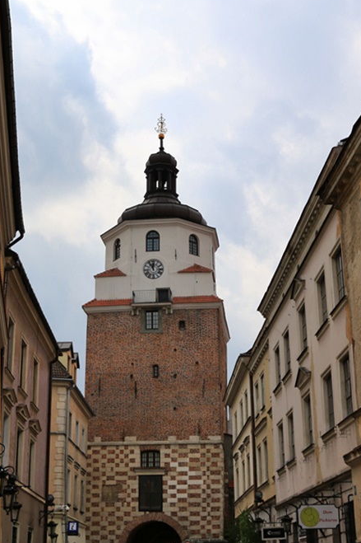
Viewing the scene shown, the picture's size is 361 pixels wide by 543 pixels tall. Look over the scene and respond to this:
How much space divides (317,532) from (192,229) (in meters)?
36.2

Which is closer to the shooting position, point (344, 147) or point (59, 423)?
point (344, 147)

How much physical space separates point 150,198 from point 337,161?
4063 cm

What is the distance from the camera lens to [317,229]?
22.2 metres

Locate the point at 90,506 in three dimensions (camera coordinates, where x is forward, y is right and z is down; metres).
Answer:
(48.81, -5.12, 13.37)

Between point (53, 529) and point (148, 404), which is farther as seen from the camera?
point (148, 404)

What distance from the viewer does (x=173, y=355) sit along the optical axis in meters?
51.9

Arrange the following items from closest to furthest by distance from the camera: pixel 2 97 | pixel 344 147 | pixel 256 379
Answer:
pixel 2 97, pixel 344 147, pixel 256 379

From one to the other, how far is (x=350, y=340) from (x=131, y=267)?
3660 cm

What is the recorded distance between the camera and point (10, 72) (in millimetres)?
14557

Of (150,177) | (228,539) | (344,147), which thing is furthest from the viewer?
(150,177)

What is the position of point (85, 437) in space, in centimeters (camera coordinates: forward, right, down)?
(4763, -530, 923)

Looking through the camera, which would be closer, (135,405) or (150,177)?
(135,405)

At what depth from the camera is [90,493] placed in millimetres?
49045

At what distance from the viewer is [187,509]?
48.9 metres

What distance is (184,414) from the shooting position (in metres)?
50.9

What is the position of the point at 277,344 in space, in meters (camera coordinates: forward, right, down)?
(29.48, 3.34, 2.52)

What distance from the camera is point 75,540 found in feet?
139

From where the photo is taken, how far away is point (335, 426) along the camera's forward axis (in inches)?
789

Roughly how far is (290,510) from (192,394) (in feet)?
80.8

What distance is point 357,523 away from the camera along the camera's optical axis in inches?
680

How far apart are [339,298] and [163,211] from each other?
36895 millimetres

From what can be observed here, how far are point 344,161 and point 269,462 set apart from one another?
16.1 meters
